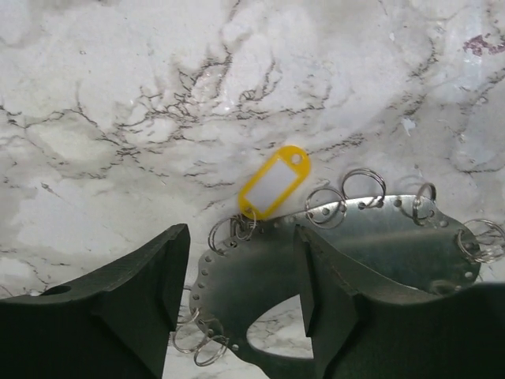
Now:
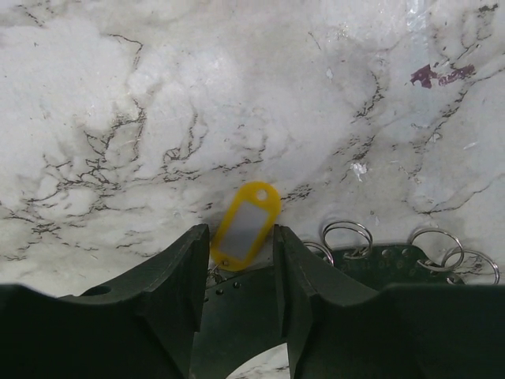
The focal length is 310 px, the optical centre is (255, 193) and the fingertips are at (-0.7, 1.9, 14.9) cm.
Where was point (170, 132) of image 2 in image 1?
[250, 75]
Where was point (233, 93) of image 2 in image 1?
[307, 47]
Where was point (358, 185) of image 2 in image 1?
[406, 139]
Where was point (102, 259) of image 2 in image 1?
[170, 185]
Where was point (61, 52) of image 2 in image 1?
[173, 1]
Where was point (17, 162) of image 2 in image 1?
[118, 90]
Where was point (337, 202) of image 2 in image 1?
[385, 153]
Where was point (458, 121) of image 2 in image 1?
[503, 88]
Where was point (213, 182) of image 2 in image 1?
[279, 123]
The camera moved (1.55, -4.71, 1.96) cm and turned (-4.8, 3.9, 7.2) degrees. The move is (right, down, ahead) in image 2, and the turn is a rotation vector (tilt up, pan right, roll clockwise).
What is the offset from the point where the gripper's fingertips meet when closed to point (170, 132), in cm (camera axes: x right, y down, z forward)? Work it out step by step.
In image 1: (250, 75)
Lens distortion: small
Corrected for the turn = (250, 75) rotated by (4.8, -3.9, -7.2) degrees = (211, 47)
Shift in y = 47 − 132 = -85 px
Pixels from centre = 47 − 193 = -146 px
Depth = (focal length × move down − pixels from centre × move ahead) / shift = (310 × (-4.71) − (-146) × 1.96) / (-85) = (-1460.1 − (-286.16)) / (-85) = -1173.94 / (-85) = 13.8 cm
Right of the camera = (x − centre x) × depth / focal length = (170 − 255) × 13.8 / 310 = -3.8 cm
Down from the camera = (y − centre y) × depth / focal length = (132 − 193) × 13.8 / 310 = -2.7 cm
Offset = (right, down, depth) − fingertips = (-3.8, -2.7, 13.8) − (-0.7, 1.9, 14.9) = (-3.1, -4.6, -1.1) cm
Between the fingers? no
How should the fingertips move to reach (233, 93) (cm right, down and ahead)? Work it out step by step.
In image 1: (307, 47)
Lens distortion: small
Corrected for the turn = (307, 47) rotated by (4.8, -3.9, -7.2) degrees = (266, 11)
Shift in y = 11 − 93 = -82 px
Pixels from centre = 11 − 193 = -182 px
Depth = (focal length × move down − pixels from centre × move ahead) / shift = (310 × (-4.71) − (-182) × 1.96) / (-82) = (-1460.1 − (-356.72)) / (-82) = -1103.38 / (-82) = 13.5 cm
Right of the camera = (x − centre x) × depth / focal length = (233 − 255) × 13.5 / 310 = -1.0 cm
Down from the camera = (y − centre y) × depth / focal length = (93 − 193) × 13.5 / 310 = -4.4 cm
Offset = (right, down, depth) − fingertips = (-1.0, -4.4, 13.5) − (-0.7, 1.9, 14.9) = (-0.3, -6.3, -1.4) cm
Between the fingers? no
